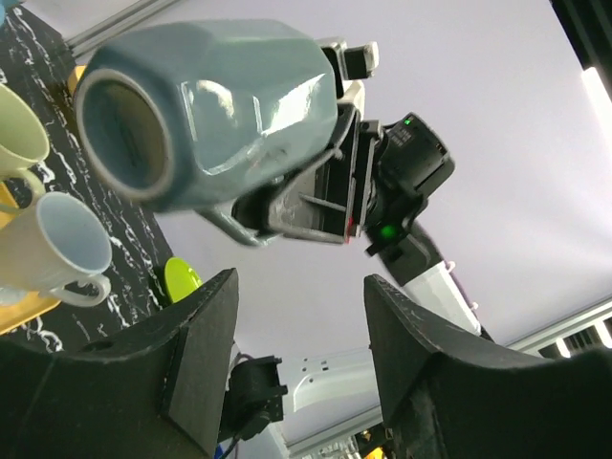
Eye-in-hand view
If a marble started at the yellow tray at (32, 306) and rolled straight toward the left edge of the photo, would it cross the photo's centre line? no
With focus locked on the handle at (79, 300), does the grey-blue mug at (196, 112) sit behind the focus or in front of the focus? in front of the focus
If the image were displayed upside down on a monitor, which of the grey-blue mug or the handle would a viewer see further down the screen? the grey-blue mug
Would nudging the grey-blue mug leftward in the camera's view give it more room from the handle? no
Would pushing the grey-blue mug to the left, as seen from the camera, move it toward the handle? yes
